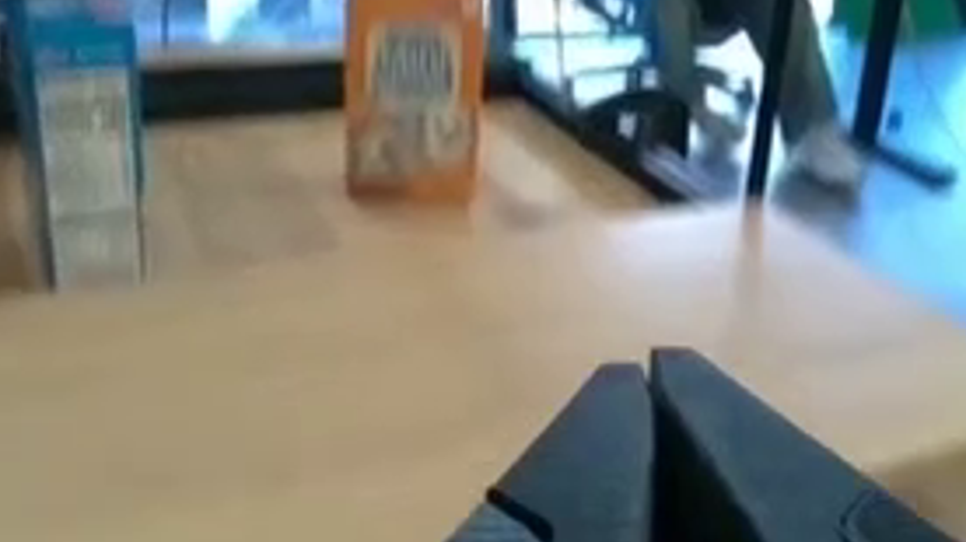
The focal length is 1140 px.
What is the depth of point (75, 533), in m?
0.293
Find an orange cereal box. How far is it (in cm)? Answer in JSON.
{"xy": [411, 15], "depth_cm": 59.7}
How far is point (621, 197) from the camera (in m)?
0.665
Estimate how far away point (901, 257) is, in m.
2.857
